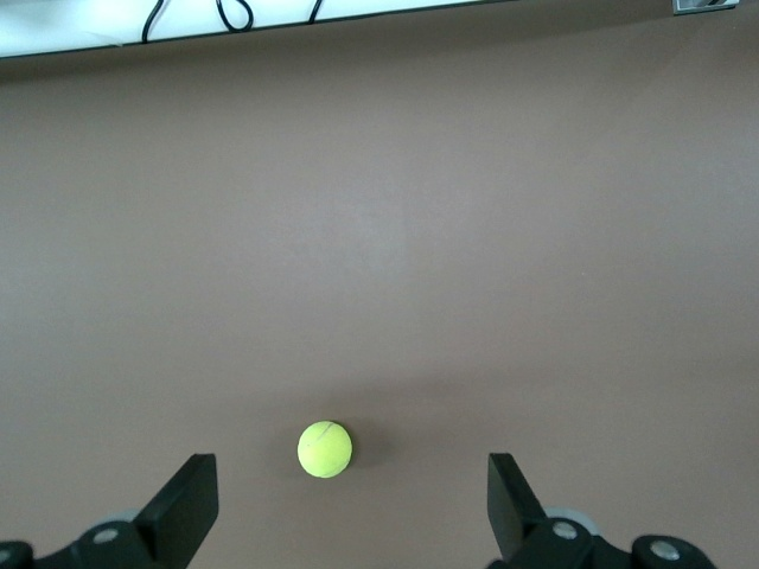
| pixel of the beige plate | No beige plate visible. |
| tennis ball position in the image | (323, 451) |
